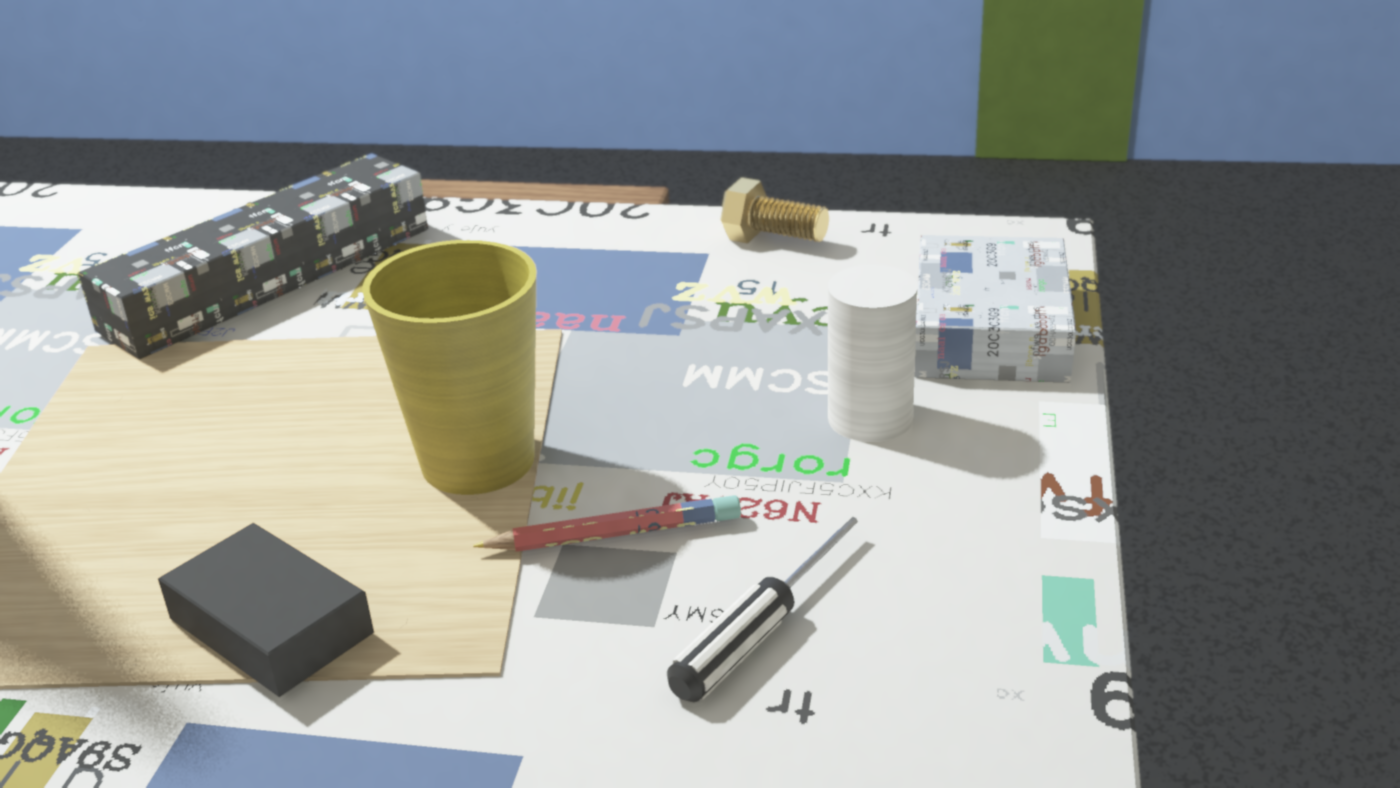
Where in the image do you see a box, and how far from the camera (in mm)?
(267, 607), 577 mm

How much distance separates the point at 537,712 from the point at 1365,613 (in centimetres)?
152.8

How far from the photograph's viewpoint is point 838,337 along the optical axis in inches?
26.49

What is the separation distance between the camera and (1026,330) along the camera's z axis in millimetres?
714

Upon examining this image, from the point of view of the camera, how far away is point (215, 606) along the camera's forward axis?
0.579 meters

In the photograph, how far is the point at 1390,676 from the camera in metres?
1.726

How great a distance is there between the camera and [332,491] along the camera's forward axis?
2.224 feet

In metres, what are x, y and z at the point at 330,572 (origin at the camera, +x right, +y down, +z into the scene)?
(-0.144, 0.070, 0.593)

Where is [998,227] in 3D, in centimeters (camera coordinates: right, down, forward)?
(17.0, -9.5, 86.8)

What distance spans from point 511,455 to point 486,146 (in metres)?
2.554

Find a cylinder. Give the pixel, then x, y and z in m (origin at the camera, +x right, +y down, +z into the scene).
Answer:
(871, 352), at (0.075, -0.018, 0.668)

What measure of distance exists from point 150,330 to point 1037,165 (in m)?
2.375

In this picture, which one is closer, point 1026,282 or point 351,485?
point 351,485

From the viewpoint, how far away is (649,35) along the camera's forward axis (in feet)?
9.695

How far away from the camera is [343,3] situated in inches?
118.92

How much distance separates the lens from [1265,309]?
2.429 metres

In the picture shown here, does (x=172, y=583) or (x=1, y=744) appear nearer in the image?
(x=1, y=744)

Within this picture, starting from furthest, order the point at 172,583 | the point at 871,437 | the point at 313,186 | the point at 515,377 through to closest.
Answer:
the point at 313,186 > the point at 871,437 > the point at 515,377 > the point at 172,583

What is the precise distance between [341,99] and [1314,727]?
2.257 m
